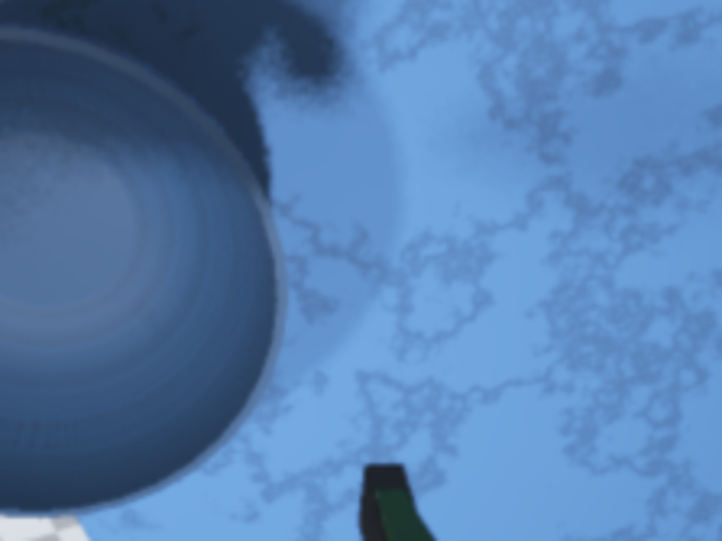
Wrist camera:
Question: Between the bowl at (11, 270) and the surface at (89, 286), what's the distance in cm? Use a full sentence.
Answer: A straight line from the bowl at (11, 270) to the surface at (89, 286) would be 2.7 cm long.

Question: Between the surface at (694, 416) and the surface at (655, 72), what's the distance in cm? Use a full sentence.
Answer: A straight line from the surface at (694, 416) to the surface at (655, 72) would be 13.8 cm long.

Question: Between the surface at (273, 435) and the surface at (273, 506), what's the distance in cm? Use a full sentence.
Answer: A straight line from the surface at (273, 435) to the surface at (273, 506) would be 3.5 cm long.

Question: Between the surface at (509, 390) and the surface at (85, 312), what's the distance in cm? Use a full sentence.
Answer: A straight line from the surface at (509, 390) to the surface at (85, 312) would be 16.0 cm long.

Question: Give the depth of the bowl at (11, 270) relative to the camera. (Unit: cm) Use a full sentence.
Answer: Along the camera's viewing axis, the bowl at (11, 270) is 32.9 cm out.

Question: What's the camera's distance to the surface at (509, 390) in cm? Use a full sentence.
Answer: The camera sees the surface at (509, 390) at a depth of 38.5 cm.

